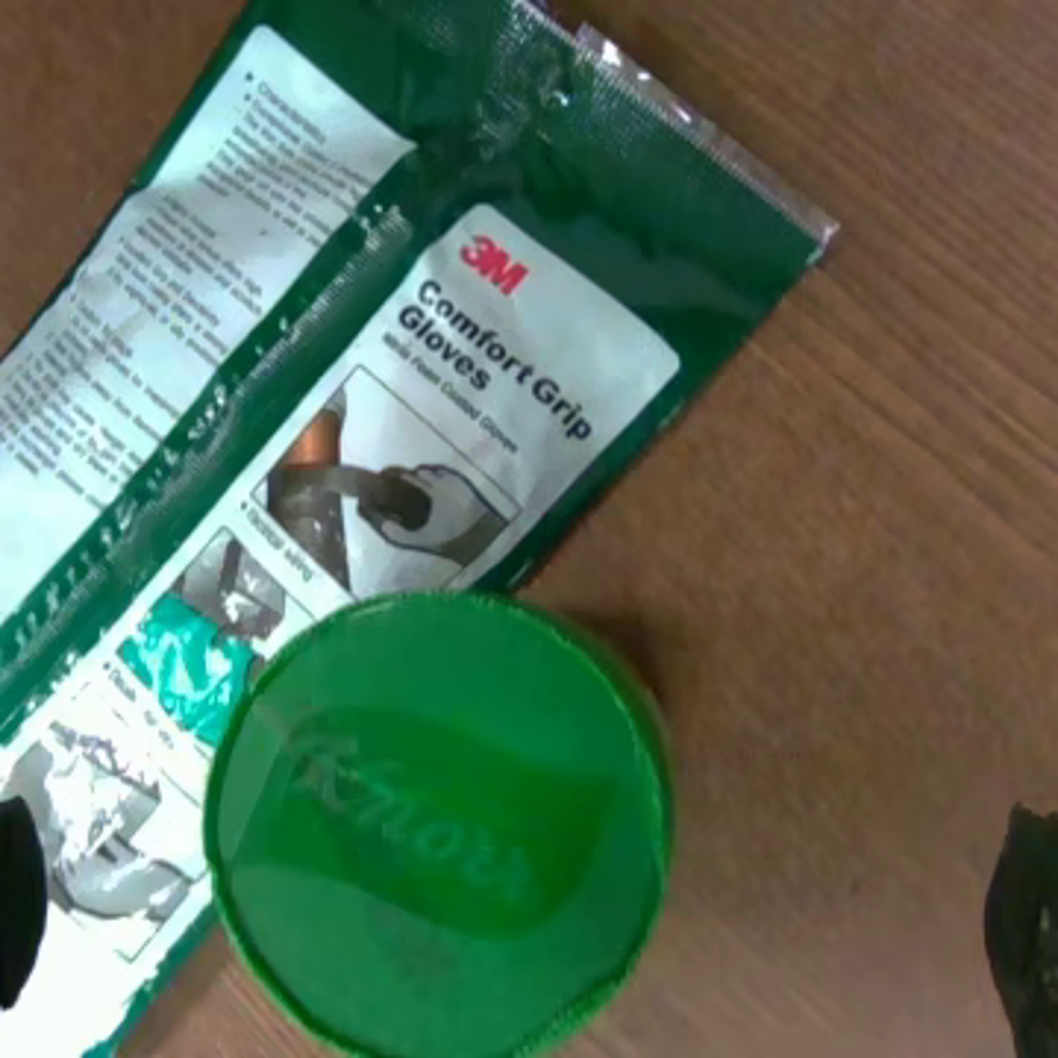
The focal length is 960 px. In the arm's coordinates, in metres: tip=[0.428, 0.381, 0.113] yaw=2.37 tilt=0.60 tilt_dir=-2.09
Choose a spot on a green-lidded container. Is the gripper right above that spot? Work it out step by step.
Green-lidded container: pixel (436, 797)
Going straight down, the gripper lands at: (532, 826)
Gap right in the image ≈ -0.013 m
Gap up in the image ≈ 0.004 m
Image right, in the arm's axes = (cos(yaw), sin(yaw)) = (cos(2.37), sin(2.37)) = (-0.717, 0.697)
Image up, in the arm's axes = (-sin(yaw), cos(yaw)) = (-0.697, -0.717)
Move = gap right × image right + gap up × image up = -0.013 × (-0.717, 0.697) + 0.004 × (-0.697, -0.717) = (0.007, -0.012) m
New position = tip + move = (0.428, 0.381) + (0.007, -0.012) = (0.435, 0.369) m
Length of the move = √(0.007² + (-0.012)²) = 0.014 m
Lined up (within 0.02 m)? 0.014 < 0.02, so yes
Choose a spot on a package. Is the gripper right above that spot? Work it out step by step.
Package: pixel (436, 263)
Going straight down, the gripper lands at: (532, 826)
Gap right in the image ≈ -0.031 m
Gap up in the image ≈ 0.112 m
Image right, in the arm's axes = (cos(yaw), sin(yaw)) = (cos(2.37), sin(2.37)) = (-0.717, 0.697)
Image up, in the arm's axes = (-sin(yaw), cos(yaw)) = (-0.697, -0.717)
Move = gap right × image right + gap up × image up = -0.031 × (-0.717, 0.697) + 0.112 × (-0.697, -0.717) = (-0.056, -0.102) m
New position = tip + move = (0.428, 0.381) + (-0.056, -0.102) = (0.372, 0.279) m
Length of the move = √((-0.056)² + (-0.102)²) = 0.116 m
Lined up (within 0.02 m)? 0.116 ≥ 0.02, so no
